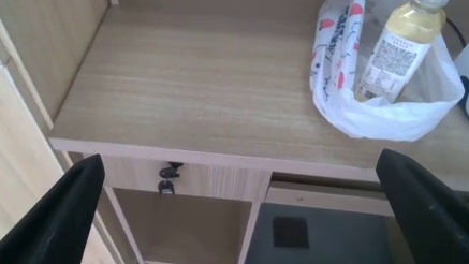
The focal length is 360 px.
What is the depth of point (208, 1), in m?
0.680
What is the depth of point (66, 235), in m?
0.097
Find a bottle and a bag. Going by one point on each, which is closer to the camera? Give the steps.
Bottle: pixel (416, 18), depth ≈ 41.5 cm
Bag: pixel (352, 18), depth ≈ 50.5 cm
Compare the depths: 41.5 < 50.5
Closer to the camera: bottle
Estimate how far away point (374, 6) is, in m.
0.639
